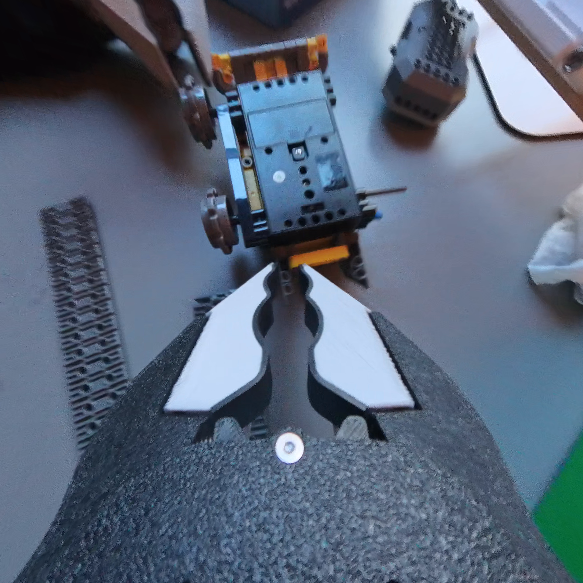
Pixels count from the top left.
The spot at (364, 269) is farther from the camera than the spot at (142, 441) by twelve centimetres.
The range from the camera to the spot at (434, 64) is nineteen centimetres.
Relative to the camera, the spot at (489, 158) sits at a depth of twenty-one centimetres.
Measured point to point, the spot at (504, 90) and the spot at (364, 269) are twenty-three centimetres apart.
